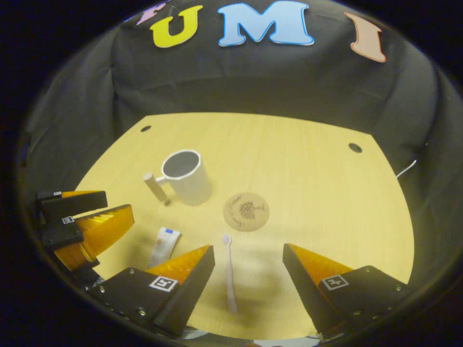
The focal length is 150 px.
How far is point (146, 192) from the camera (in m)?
0.349
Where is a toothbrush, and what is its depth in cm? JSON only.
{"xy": [225, 236], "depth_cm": 27.6}
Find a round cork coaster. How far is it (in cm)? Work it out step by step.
Position in the image: (247, 208)
Endpoints: (223, 211), (269, 211)
Span in pixels = 269 - 223 = 46 px
Real span: about 9.5 cm
Distance = focal length * real span / span in pixels = 150 * 9.5 / 46 = 31.0 cm
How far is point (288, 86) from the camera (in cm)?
48.0
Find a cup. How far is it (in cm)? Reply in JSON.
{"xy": [193, 194], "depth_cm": 28.9}
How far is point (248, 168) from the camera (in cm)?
40.9
